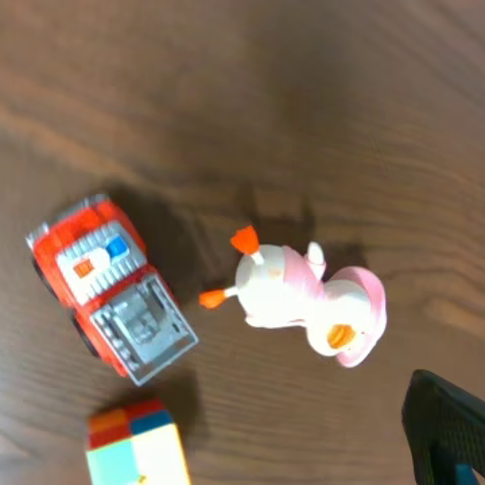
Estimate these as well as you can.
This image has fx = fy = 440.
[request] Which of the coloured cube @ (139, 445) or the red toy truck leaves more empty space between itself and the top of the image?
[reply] The coloured cube.
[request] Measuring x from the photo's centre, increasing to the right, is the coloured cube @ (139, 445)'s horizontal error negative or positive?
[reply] Negative.
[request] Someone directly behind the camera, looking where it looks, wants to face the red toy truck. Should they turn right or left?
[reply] Left.
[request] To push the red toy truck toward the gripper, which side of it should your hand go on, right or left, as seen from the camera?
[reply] Left.
